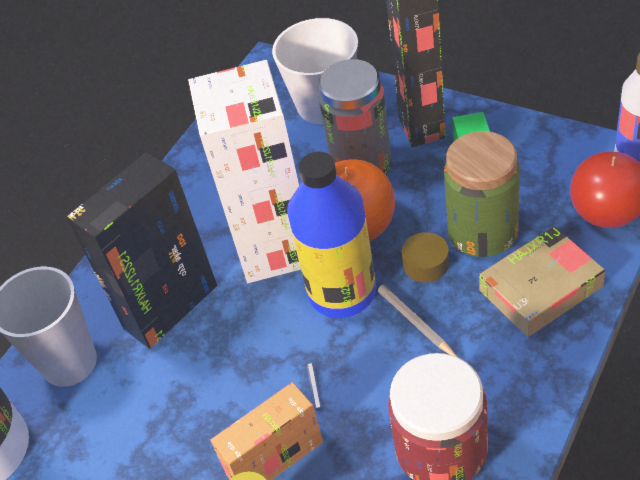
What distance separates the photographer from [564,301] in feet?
2.923

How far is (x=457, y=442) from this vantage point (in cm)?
75.6

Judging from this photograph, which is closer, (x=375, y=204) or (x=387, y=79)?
(x=375, y=204)

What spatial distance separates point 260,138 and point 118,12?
1607mm

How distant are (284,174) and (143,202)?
125mm

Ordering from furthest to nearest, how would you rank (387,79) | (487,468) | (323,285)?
(387,79), (323,285), (487,468)

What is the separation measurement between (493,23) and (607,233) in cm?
124.9

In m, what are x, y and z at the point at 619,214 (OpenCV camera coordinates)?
(0.276, -0.023, 0.920)

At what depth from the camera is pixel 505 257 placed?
0.922 metres

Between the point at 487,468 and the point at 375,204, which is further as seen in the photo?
the point at 375,204

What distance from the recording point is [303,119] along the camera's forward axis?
3.657 ft

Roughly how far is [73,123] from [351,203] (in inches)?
54.37

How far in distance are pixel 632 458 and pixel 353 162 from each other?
2.508ft

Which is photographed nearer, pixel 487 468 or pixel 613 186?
pixel 487 468

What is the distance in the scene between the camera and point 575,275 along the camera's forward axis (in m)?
0.898

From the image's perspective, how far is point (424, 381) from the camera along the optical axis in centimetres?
77.2

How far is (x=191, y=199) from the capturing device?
1.060 meters

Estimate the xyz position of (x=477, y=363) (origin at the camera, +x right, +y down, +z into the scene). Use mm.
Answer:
(140, 109, 885)

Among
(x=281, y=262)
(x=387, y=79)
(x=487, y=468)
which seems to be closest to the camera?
(x=487, y=468)

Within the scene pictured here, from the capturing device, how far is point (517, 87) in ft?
6.508

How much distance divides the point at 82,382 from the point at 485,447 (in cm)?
37.8

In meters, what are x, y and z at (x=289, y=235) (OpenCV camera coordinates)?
(-0.029, -0.004, 0.938)

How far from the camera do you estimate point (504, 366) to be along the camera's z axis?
2.885ft
